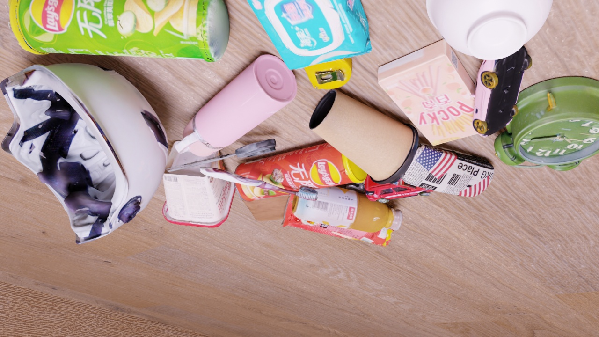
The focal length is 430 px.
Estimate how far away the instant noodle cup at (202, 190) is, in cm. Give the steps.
Edges: (211, 153), (211, 227)
Physical size across the line of sight ~ 12.6 cm
Size in pixels = 227 - 153 = 74 px
Distance from the camera = focal length * physical size / size in pixels = 430 * 12.6 / 74 = 73.2 cm
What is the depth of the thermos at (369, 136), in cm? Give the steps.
Edges: (312, 115), (410, 164)
Physical size across the line of sight ~ 14.7 cm
Size in pixels = sqrt((410 - 312)**2 + (164 - 115)**2) = 110 px
Distance from the camera = focal length * physical size / size in pixels = 430 * 14.7 / 110 = 57.5 cm
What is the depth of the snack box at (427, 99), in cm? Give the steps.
Edges: (407, 54), (461, 138)
Physical size across the line of sight ~ 12.5 cm
Size in pixels = sqrt((461 - 407)**2 + (138 - 54)**2) = 100 px
Distance from the camera = focal length * physical size / size in pixels = 430 * 12.5 / 100 = 53.8 cm
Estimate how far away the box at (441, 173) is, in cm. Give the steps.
Edges: (410, 163), (490, 182)
Physical size across the line of sight ~ 12.2 cm
Size in pixels = sqrt((490 - 410)**2 + (182 - 163)**2) = 82 px
Distance from the camera = focal length * physical size / size in pixels = 430 * 12.2 / 82 = 64.0 cm
